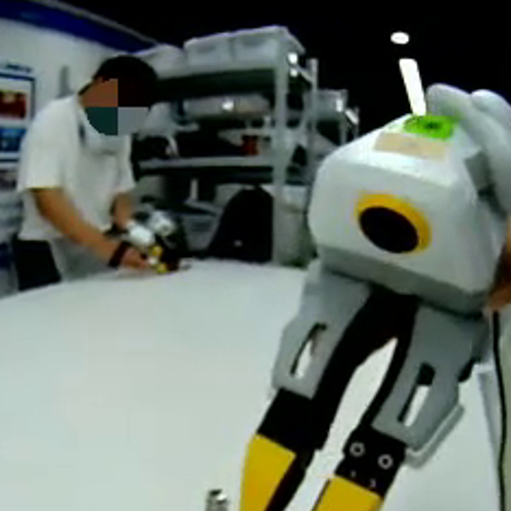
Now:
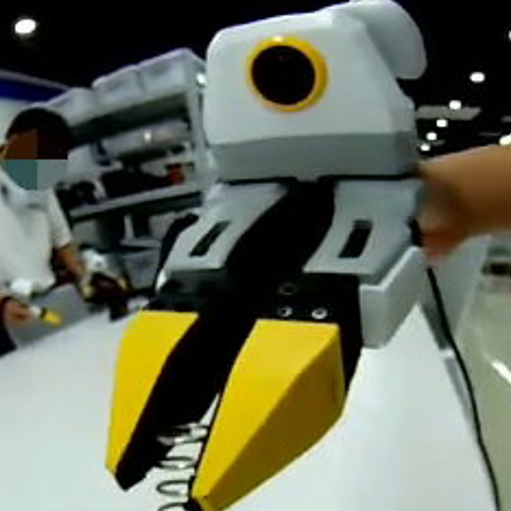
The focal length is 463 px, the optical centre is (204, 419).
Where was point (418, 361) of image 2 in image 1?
hidden
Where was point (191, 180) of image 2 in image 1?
[264, 154]
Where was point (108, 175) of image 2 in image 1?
[182, 135]
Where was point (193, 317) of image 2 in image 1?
moved
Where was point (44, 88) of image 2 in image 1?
[134, 39]
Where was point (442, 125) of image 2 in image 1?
out of view
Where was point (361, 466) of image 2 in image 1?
hidden
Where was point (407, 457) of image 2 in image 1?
hidden
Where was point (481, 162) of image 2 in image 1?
moved
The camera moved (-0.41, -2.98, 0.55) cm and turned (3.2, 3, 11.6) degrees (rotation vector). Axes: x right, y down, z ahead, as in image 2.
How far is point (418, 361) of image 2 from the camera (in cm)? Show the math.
Same point in image 1: hidden, so can't triangulate
Estimated depth ≈ 74.0 cm
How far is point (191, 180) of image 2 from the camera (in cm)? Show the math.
Same point in image 1: (264, 154)
Lens distortion: too large to triangulate
Estimated depth ≈ 203.0 cm
